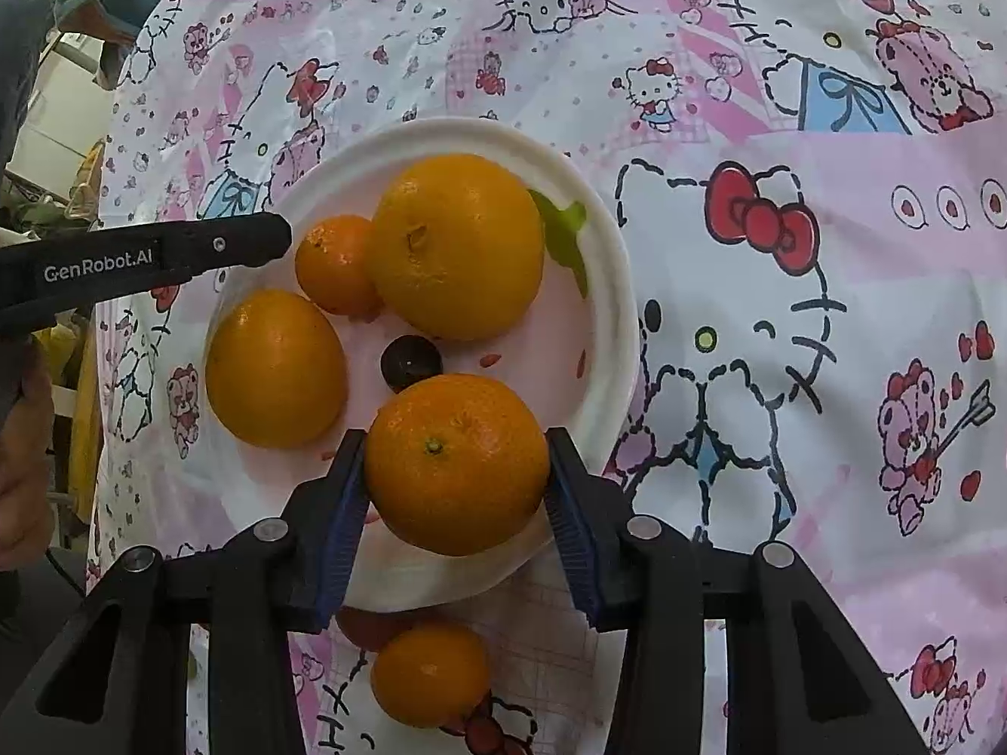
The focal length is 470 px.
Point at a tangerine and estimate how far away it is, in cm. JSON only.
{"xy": [458, 231], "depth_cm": 13.5}
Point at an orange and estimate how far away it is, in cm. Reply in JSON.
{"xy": [274, 364], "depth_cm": 15.9}
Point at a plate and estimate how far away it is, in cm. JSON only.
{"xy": [571, 357], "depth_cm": 14.9}
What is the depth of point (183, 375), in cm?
23.7
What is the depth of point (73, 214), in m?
1.519
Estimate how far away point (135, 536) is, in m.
0.222
